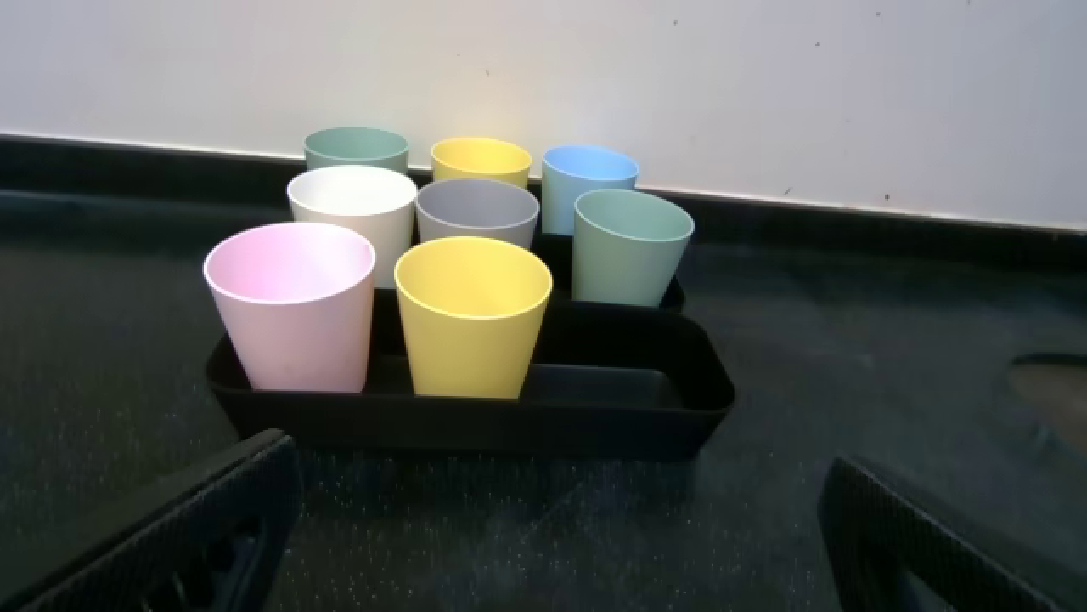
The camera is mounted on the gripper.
<question>Seen by the camera, which item is not farther left, the grey cup at <466, 206> or the pink cup at <289, 272>?</question>
<answer>the grey cup</answer>
<question>From the viewpoint of someone looking back toward the camera, is the pink cup at <289, 272> left of the yellow cup at <473, 281>?</question>
<answer>no</answer>
